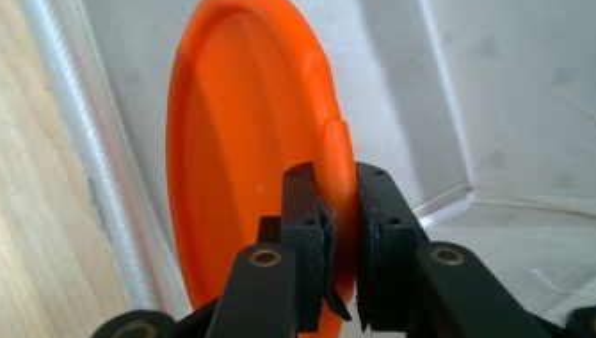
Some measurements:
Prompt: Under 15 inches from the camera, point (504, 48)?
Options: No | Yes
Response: Yes

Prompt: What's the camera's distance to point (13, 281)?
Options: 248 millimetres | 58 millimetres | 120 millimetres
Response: 248 millimetres

